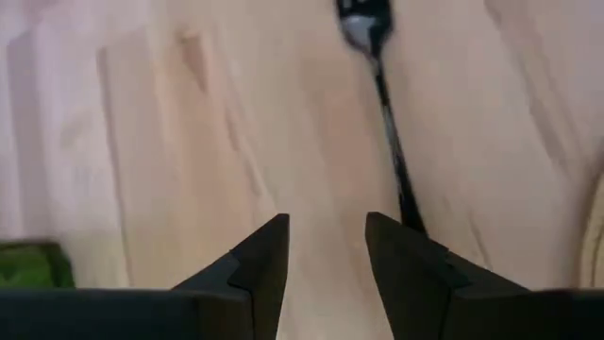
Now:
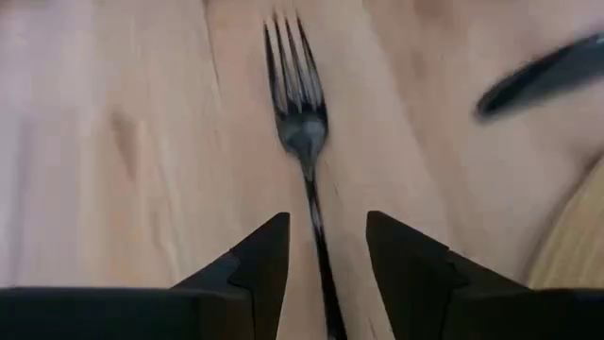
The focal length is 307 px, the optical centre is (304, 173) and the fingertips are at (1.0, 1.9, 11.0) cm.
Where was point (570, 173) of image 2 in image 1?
out of view
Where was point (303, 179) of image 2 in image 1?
[371, 74]
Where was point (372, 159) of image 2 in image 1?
[442, 48]
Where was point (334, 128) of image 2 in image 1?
[399, 12]
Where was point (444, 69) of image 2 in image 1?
out of view
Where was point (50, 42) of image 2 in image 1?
out of view
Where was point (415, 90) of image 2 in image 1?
out of view
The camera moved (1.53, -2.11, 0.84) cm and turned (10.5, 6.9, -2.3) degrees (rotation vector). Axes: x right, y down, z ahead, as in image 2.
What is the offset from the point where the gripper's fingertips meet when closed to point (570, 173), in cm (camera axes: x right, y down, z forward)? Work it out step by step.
In image 1: out of view, so can't triangulate
Depth ≈ 12.5 cm
Right of the camera ≈ 11.0 cm
Down from the camera ≈ 0.0 cm
Offset = (right, down, depth) − fingertips = (11.0, 0.0, 12.5) − (1.0, 1.9, 11.0) = (10.0, -1.9, 1.5) cm
Between the fingers? no
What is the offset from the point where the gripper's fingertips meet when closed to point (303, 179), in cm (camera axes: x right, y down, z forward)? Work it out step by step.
In image 1: (371, 74)
Lens distortion: small
Without the rotation = (371, 74) rotated by (-10.5, -6.9, 2.3) degrees = (334, 136)
Parallax in y = 136 − 179 = -43 px
Pixels from centre = 136 − 173 = -37 px
Depth = (focal length × move down − pixels from centre × move ahead) / parallax = (307 × (-2.11) − (-37) × 0.84) / (-43) = (-647.77 − (-31.08)) / (-43) = -616.69 / (-43) = 14.3 cm
Right of the camera = (x − centre x) × depth / focal length = (303 − 304) × 14.3 / 307 = 0.0 cm
Down from the camera = (y − centre y) × depth / focal length = (179 − 173) × 14.3 / 307 = 0.3 cm
Offset = (right, down, depth) − fingertips = (0.0, 0.3, 14.3) − (1.0, 1.9, 11.0) = (-1.0, -1.6, 3.3) cm
Between the fingers? no
